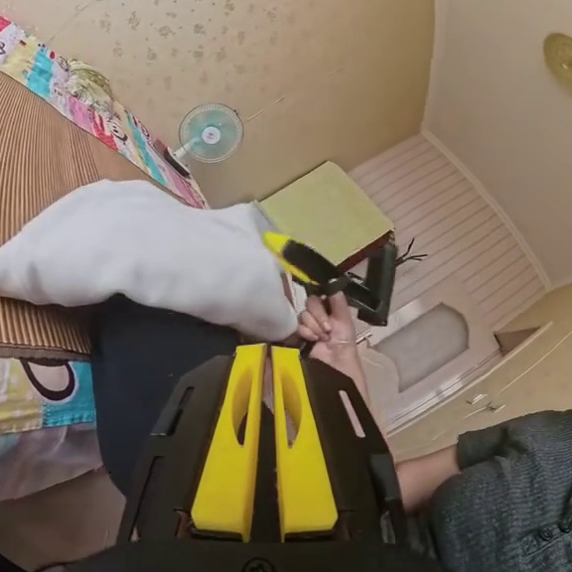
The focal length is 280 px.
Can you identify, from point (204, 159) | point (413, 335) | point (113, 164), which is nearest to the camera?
point (113, 164)

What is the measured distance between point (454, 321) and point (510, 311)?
0.69 metres

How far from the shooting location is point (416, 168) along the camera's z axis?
3047mm

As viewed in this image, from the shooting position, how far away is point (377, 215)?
2689 millimetres

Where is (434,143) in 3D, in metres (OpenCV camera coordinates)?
(1.808, -1.852, 3.075)

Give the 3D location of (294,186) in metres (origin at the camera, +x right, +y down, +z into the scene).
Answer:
(0.091, -1.038, 2.876)

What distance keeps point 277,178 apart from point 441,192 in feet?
6.01

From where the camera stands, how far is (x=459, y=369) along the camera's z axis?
7.747ft

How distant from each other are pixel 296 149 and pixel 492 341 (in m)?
2.63

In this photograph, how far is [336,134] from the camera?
2.61 metres

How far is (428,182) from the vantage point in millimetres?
2980

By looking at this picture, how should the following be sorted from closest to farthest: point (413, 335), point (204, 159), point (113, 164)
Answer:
point (113, 164), point (204, 159), point (413, 335)

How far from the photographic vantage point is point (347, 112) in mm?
2420

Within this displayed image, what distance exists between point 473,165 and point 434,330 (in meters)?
1.97

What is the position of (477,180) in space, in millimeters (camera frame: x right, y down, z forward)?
(2200, -1352, 2816)

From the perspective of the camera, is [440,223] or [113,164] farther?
[440,223]

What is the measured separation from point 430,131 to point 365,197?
4.749 ft

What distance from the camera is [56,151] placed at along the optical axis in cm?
54.6

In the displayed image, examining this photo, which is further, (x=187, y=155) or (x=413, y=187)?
(x=413, y=187)

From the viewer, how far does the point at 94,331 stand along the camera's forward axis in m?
0.34

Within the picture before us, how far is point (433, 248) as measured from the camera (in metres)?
2.77

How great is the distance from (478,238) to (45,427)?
3508mm

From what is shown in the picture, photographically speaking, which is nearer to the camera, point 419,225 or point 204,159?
point 204,159
